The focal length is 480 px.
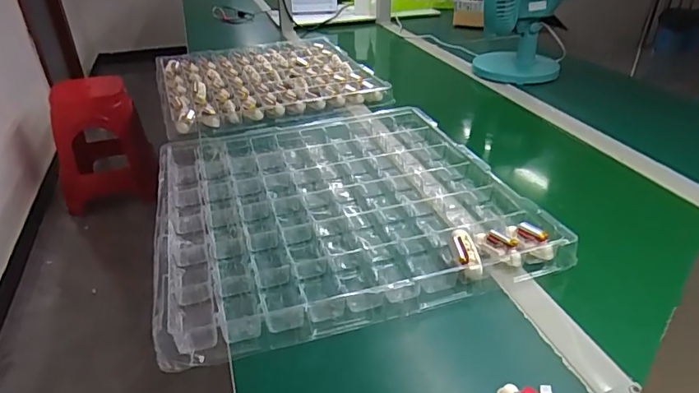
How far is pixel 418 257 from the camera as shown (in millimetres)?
593

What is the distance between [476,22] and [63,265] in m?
1.696

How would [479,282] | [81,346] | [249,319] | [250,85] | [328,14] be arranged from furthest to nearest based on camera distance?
[328,14]
[81,346]
[250,85]
[479,282]
[249,319]

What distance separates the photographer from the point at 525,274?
0.551 meters

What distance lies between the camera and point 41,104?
2076 mm

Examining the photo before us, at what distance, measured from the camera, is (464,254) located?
0.551 m

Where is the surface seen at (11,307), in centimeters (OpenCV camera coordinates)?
(-106.4, 34.9, 152.5)

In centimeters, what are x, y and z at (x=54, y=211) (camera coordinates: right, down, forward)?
(-120.1, 6.2, 197.2)

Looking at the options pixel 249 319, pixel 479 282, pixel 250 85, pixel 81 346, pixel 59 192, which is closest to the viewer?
pixel 249 319

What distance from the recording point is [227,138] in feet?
2.765

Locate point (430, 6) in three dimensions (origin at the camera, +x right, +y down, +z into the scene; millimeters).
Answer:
(311, -730, 1855)

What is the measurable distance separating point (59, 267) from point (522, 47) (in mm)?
1727

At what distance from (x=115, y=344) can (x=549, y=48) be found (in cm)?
145.7

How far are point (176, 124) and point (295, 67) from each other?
361mm

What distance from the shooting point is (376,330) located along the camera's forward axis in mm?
493

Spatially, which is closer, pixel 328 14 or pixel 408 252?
pixel 408 252

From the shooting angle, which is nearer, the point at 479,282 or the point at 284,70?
the point at 479,282

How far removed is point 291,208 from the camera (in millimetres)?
680

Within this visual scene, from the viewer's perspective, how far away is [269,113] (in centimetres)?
98.0

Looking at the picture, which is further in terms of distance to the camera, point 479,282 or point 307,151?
point 307,151

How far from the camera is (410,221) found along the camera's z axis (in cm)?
65.1

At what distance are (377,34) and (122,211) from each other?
4.139ft

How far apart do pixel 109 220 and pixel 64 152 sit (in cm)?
46.7
